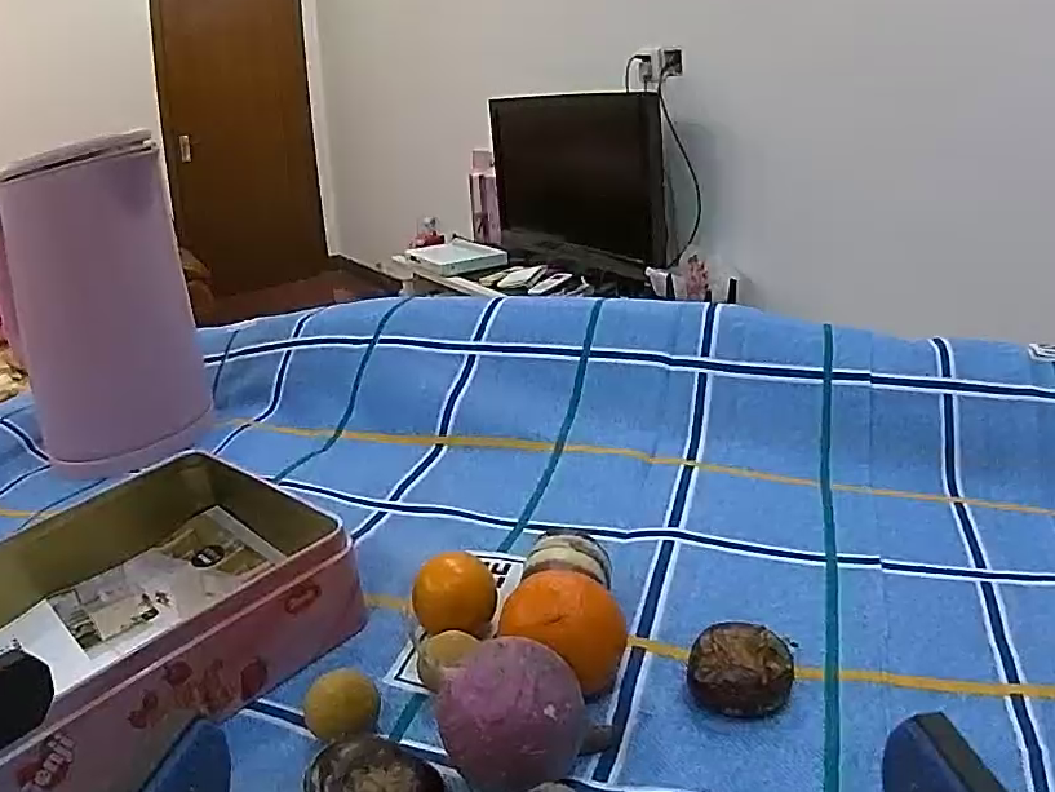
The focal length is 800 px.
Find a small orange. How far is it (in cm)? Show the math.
Position in the image: (568, 613)
Opposite edges: (517, 587), (621, 659)
Span in the image = √((621 - 517)² + (659 - 587)²) = 126 px
True span ≈ 4.5 cm
Distance = focal length · true span / span in the image = 800 · 4.5 / 126 = 28.6 cm
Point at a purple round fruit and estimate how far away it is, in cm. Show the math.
Position in the image: (512, 711)
Opposite edges: (443, 742), (580, 687)
Span in the image = √((580 - 443)² + (742 - 687)²) = 148 px
True span ≈ 4.5 cm
Distance = focal length · true span / span in the image = 800 · 4.5 / 148 = 24.3 cm
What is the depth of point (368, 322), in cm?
56.8
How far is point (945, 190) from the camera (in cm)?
128.5
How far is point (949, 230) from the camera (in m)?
1.312
